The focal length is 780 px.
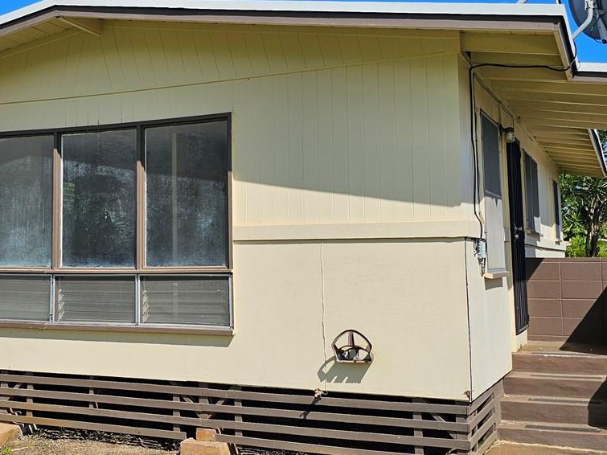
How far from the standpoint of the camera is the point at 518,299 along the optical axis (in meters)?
8.75

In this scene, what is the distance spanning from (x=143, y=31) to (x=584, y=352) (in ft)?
17.5

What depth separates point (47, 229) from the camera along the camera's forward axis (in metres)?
7.42

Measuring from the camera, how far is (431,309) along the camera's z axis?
6180 millimetres

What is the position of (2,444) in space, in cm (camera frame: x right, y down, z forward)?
(-273, 196, 689)

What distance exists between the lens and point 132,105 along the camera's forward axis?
7.14 metres

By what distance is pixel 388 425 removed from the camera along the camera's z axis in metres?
6.38

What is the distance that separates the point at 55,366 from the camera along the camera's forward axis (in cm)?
733

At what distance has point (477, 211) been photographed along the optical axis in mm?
6629

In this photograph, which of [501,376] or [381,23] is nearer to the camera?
[381,23]

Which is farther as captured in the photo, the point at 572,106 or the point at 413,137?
the point at 572,106

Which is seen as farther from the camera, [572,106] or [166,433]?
[572,106]

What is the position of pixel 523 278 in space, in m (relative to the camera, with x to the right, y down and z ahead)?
(2.45, 0.57, 9.19)

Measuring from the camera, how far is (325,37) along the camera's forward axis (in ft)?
21.3

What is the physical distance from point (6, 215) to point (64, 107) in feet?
4.15

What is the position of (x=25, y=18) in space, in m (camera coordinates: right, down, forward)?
(-2.55, -1.92, 6.88)

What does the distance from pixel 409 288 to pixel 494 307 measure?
1227 mm

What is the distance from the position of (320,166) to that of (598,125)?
4144mm

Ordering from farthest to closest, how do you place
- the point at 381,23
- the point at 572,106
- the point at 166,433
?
the point at 572,106
the point at 166,433
the point at 381,23

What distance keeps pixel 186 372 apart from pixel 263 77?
267cm

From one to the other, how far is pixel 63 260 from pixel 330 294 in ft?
8.77

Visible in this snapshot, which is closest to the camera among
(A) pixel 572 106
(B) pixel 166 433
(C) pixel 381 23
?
(C) pixel 381 23

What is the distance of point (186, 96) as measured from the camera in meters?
6.95
